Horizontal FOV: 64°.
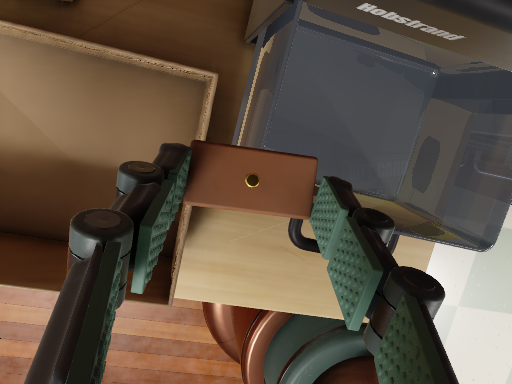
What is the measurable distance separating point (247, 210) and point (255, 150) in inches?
1.09

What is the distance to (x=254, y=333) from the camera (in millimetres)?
828

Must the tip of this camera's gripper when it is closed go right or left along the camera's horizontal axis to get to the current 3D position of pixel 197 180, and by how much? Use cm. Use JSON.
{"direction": "left", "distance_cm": 2.5}

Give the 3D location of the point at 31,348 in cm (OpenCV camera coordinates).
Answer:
(-67.5, 47.0, 123.9)

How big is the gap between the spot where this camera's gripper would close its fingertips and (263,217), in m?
0.251

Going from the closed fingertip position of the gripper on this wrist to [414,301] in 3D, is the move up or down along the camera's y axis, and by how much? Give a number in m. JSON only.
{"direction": "down", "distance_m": 0.024}

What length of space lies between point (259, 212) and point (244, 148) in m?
0.030

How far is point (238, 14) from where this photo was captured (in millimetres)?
374

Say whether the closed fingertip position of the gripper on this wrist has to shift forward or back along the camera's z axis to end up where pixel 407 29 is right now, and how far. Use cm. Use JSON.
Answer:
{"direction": "forward", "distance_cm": 3.7}

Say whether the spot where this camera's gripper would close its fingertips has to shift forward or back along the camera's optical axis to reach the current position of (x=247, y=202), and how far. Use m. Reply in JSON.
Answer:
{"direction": "forward", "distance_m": 0.019}

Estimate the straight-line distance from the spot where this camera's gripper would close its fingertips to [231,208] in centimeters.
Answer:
2.1

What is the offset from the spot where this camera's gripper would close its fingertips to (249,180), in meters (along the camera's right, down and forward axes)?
(-0.002, -0.011, 0.016)

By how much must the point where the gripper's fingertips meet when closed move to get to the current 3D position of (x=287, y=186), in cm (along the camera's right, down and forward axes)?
(1.6, -0.8, 2.1)

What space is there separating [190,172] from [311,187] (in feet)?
0.184

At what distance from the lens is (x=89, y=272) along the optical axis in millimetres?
90

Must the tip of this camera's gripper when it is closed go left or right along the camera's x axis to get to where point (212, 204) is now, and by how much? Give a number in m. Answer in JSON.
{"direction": "left", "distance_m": 0.019}

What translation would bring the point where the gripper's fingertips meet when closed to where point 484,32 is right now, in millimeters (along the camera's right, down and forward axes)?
(102, -76, 12)

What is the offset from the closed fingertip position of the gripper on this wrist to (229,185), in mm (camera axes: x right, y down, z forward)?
(-11, -8, 18)

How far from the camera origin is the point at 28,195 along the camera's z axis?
0.376m

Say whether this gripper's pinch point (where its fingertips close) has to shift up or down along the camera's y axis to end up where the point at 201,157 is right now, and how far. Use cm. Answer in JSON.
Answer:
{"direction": "up", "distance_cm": 2.1}
